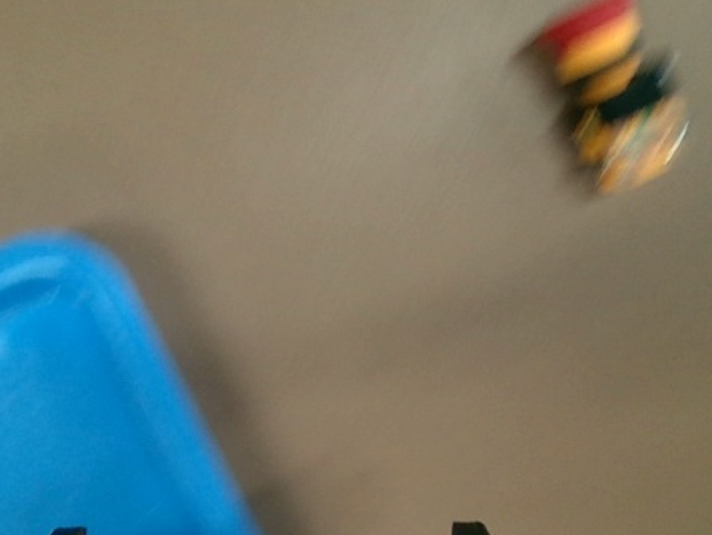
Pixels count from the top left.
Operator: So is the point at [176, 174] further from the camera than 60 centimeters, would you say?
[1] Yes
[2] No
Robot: 2
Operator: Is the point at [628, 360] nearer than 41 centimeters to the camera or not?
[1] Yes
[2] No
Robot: 1
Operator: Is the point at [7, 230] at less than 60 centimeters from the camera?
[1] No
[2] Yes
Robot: 2
